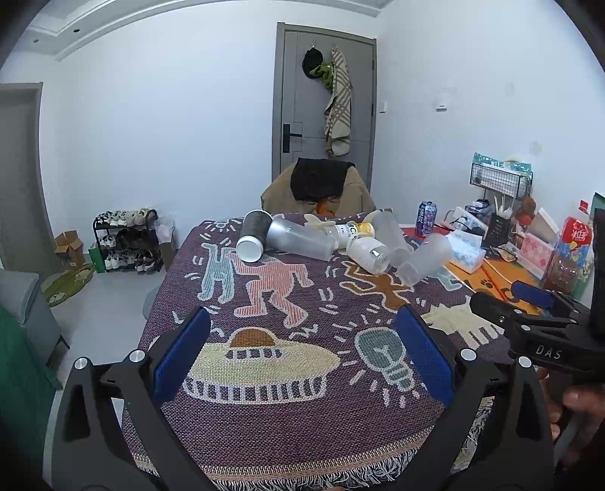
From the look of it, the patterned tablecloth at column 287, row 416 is 215 mm from the camera.
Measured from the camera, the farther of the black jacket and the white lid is the black jacket.
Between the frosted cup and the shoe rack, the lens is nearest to the frosted cup.
